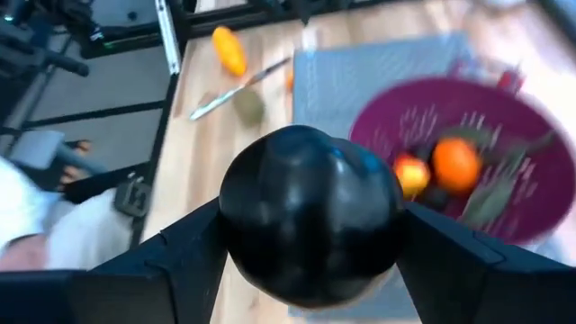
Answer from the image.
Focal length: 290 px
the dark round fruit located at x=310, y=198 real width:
5.7 cm
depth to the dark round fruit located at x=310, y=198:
7.6 cm
